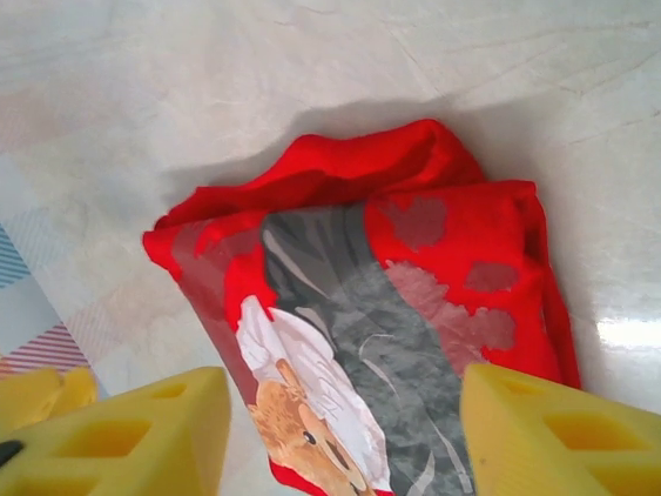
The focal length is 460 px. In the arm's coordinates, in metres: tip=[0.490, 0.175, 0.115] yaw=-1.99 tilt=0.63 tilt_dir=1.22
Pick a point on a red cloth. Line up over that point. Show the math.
Red cloth: pixel (457, 240)
Going straight down, the gripper lands at: (476, 237)
Error right in the picture ≈ -0.005 m
Error up in the picture ≈ -0.002 m
Picture right, in the arm's axes = (cos(yaw), sin(yaw)) = (cos(-1.99), sin(-1.99)) = (-0.407, -0.913)
Picture up, in the arm's axes = (-sin(yaw), cos(yaw)) = (0.913, -0.407)
Move = error right × picture right + error up × picture up = -0.005 × (-0.407, -0.913) + (-0.002) × (0.913, -0.407) = (0.000, 0.005) m
Goal = tip + move = (0.490, 0.175) + (0.000, 0.005) = (0.490, 0.180) m
Length of the move = √(0.000² + 0.005²) = 0.005 m
Lined up before the move (within 0.02 m)? 0.005 < 0.02, so yes
